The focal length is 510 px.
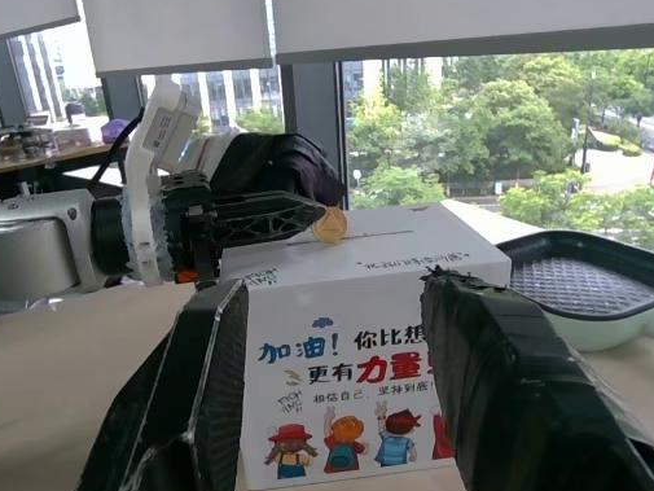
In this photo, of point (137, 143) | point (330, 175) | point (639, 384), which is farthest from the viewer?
point (330, 175)

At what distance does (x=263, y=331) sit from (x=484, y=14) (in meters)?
0.626

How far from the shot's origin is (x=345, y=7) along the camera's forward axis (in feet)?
2.913

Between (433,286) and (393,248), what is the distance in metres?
0.210

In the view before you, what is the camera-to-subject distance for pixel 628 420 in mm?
66

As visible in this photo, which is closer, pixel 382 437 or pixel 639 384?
pixel 382 437

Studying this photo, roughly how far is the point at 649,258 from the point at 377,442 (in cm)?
37.6

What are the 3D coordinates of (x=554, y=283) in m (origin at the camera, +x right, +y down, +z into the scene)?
(0.232, 0.039, 0.549)

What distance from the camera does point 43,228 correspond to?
0.266 metres

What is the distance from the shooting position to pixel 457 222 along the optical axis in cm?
34.5

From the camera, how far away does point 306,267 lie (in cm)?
29.6

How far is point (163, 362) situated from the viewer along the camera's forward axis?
69 millimetres

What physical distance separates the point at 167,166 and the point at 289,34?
2.560 feet

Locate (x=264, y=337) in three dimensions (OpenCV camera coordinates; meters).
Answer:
(-0.036, 0.052, 0.286)

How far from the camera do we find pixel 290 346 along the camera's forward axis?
0.292 metres

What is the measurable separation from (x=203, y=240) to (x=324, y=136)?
782 millimetres

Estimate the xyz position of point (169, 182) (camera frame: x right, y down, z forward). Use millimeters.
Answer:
(-94, -37, 300)

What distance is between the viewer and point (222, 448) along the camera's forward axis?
0.232ft

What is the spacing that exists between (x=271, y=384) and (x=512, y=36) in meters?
0.608

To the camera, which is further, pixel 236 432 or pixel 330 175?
pixel 330 175

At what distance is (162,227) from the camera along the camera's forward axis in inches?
11.26

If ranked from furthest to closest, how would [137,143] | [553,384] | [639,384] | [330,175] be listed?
[330,175] → [639,384] → [137,143] → [553,384]

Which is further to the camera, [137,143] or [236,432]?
[137,143]
